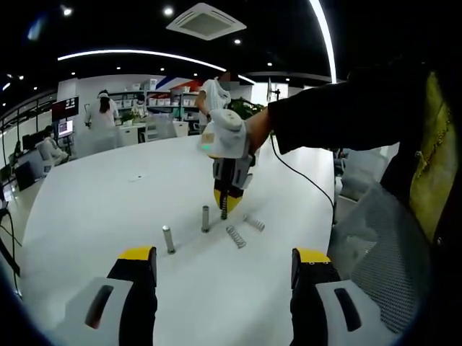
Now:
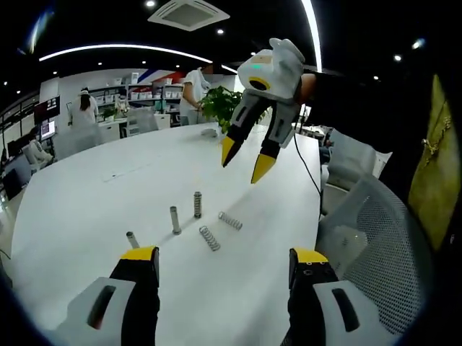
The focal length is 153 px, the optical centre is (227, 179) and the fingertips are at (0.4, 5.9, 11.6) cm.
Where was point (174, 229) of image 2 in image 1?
[203, 227]
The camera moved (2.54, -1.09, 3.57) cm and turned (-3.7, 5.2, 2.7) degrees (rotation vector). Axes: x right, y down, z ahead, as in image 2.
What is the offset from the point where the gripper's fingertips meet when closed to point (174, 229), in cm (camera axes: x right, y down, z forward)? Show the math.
Same point in image 1: (203, 227)
Lens distortion: too large to triangulate
Depth by eye ≈ 25.3 cm
Right of the camera ≈ -9.6 cm
Down from the camera ≈ 9.0 cm
Offset = (right, down, depth) − fingertips = (-9.6, 9.0, 25.3) − (0.4, 5.9, 11.6) = (-10.0, 3.1, 13.7) cm
Between the fingers? no
